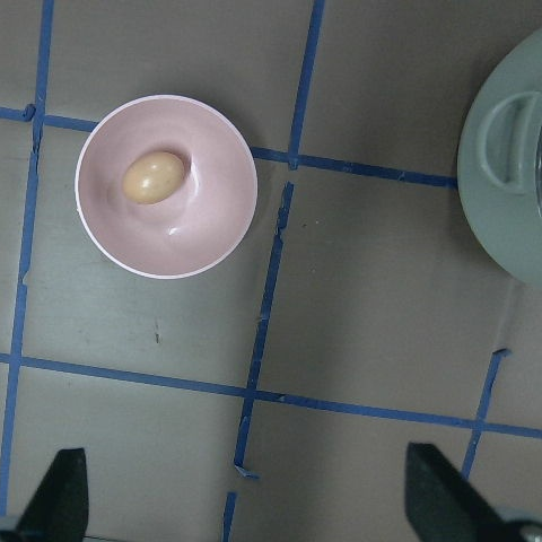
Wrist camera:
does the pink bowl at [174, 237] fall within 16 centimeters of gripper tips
No.
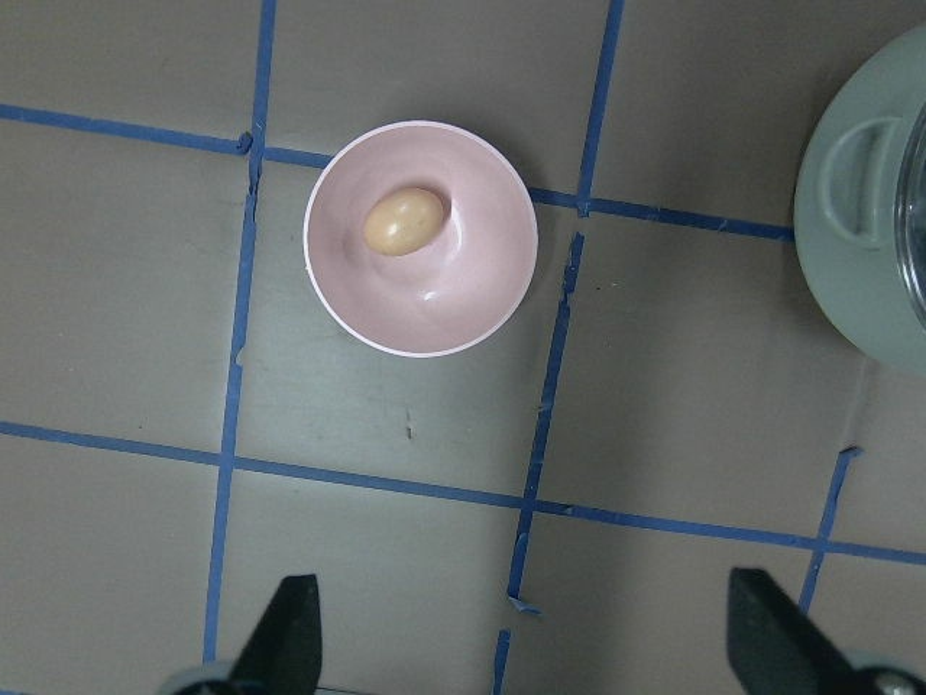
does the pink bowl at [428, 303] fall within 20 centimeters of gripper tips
No.
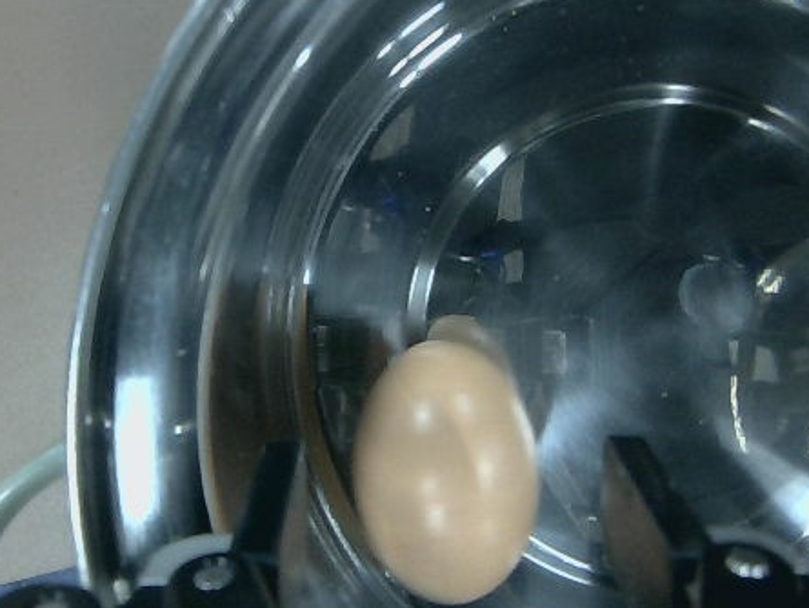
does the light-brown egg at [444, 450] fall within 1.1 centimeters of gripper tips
No.
